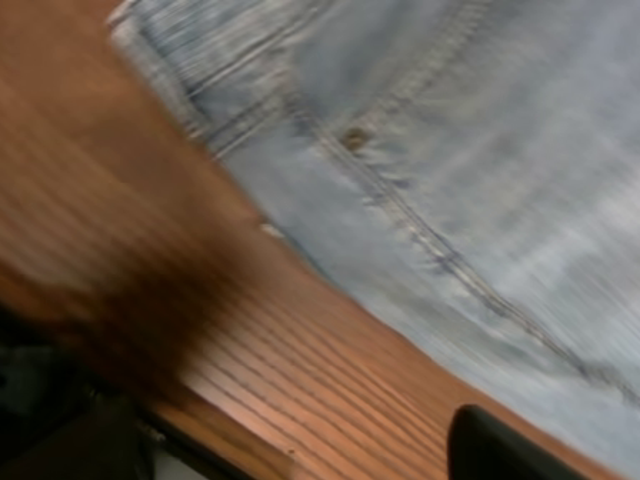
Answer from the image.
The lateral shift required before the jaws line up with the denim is 9 cm right.
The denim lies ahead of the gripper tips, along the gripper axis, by 14 cm.
